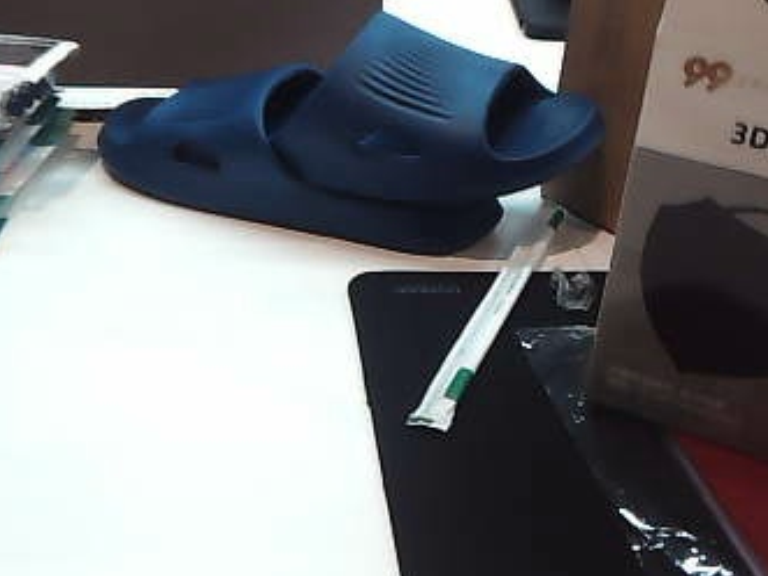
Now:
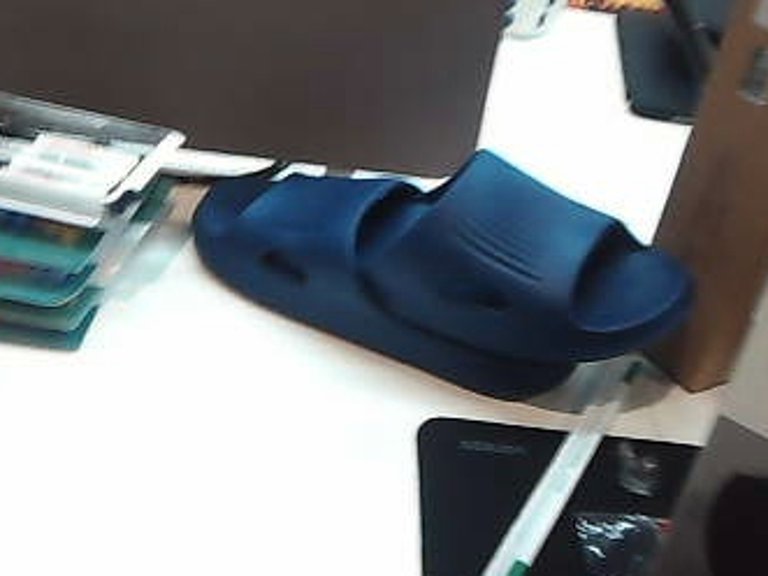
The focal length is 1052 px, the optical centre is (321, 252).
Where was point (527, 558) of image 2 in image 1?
[471, 366]
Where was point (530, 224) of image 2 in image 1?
[434, 69]
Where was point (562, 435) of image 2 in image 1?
[494, 274]
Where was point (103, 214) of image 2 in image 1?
out of view
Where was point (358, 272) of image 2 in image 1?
[271, 149]
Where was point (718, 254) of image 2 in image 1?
[621, 83]
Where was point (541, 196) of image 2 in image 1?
[443, 47]
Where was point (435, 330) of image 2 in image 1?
[354, 194]
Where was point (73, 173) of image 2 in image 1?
out of view
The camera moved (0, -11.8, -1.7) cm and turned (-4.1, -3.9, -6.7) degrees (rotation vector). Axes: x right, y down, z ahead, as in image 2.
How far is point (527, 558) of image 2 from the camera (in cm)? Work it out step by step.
Same point in image 1: (471, 366)
Lens distortion: small
With the camera's turn undone = (471, 366) rotated by (4.1, 3.9, 6.7) degrees = (534, 312)
Disparity in y = 312 − 558 = -246 px
Pixels from centre = 312 − 252 = 60 px
Depth = (focal length × move down − pixels from centre × move ahead) / disparity = (1052 × (-11.8) − 60 × (-1.7)) / (-246) = (-12413.6 − (-102)) / (-246) = -12311.6 / (-246) = 50.0 cm
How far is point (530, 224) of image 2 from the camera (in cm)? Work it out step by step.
Same point in image 1: (434, 69)
Lens distortion: small
With the camera's turn undone = (434, 69) rotated by (4.1, 3.9, 6.7) degrees = (535, 7)
Disparity in y = 7 − 224 = -217 px
Pixels from centre = 7 − 252 = -245 px
Depth = (focal length × move down − pixels from centre × move ahead) / disparity = (1052 × (-11.8) − (-245) × (-1.7)) / (-217) = (-12413.6 − 416.5) / (-217) = -12830.1 / (-217) = 59.1 cm
